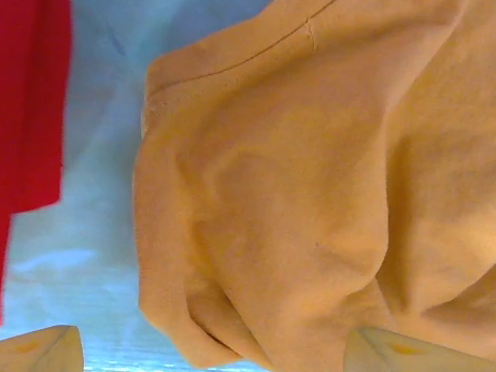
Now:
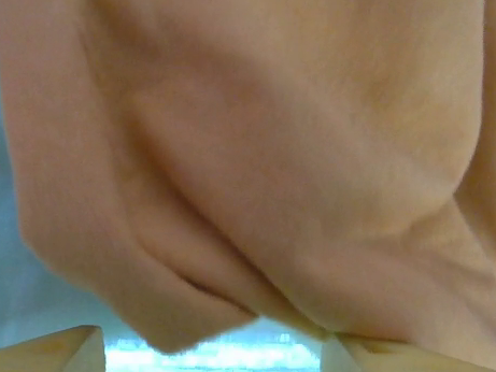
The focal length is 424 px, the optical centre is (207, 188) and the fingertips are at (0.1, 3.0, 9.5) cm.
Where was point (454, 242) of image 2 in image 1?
[371, 307]
